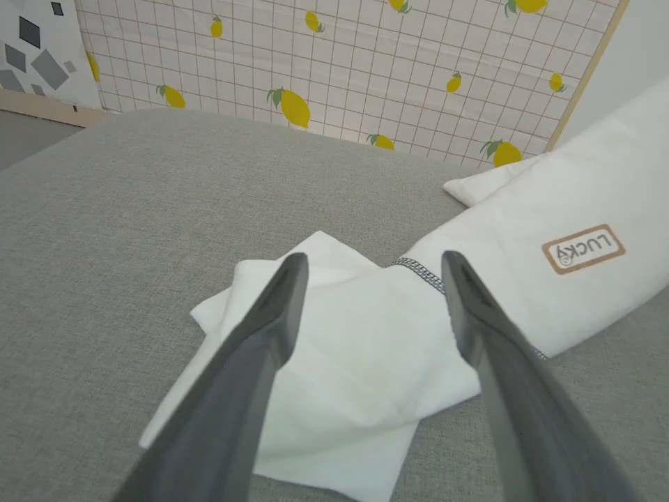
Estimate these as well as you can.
Is the surface at (642, 291) further away from the camera than the surface at (77, 231)?
No
Guess how far the surface at (374, 222) is from the lens. Answer in meters.
0.291m
Let me check the distance from the surface at (1, 466) to the surface at (424, 309). Answer in meters.
0.197m
please estimate depth for the surface at (54, 37)
Answer in meters.
0.915m
Depth to the surface at (1, 466), please. Answer in meters.
0.142m
Report the depth value at the surface at (543, 226). Answer in meters.
0.198m
Report the depth value at the surface at (424, 309). Answer in meters.
0.183m
